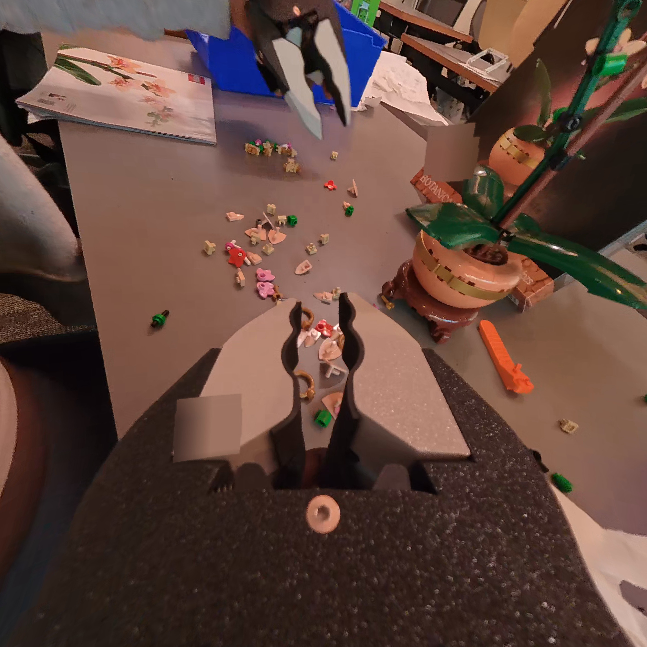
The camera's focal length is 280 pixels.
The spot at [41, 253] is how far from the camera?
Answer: Roughly 35.3 centimeters.
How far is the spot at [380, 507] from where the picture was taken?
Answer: It's about 5.0 centimeters away.
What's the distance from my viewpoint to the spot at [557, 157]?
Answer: 15.2 centimeters.
